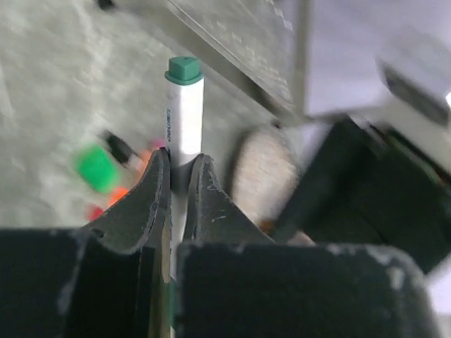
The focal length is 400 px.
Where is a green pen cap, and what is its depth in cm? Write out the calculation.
Position in the image: (183, 69)
Edge pixels: (167, 71), (201, 71)
Span in pixels = 201 − 167 = 34 px
Physical span ≈ 1.1 cm
Distance = focal length × physical span ÷ span in pixels = 400 × 1.1 ÷ 34 = 12.9 cm
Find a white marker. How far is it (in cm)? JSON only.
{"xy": [183, 123], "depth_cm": 13.3}
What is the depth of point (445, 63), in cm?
17.6
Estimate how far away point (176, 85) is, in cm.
13.0
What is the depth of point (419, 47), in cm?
18.4
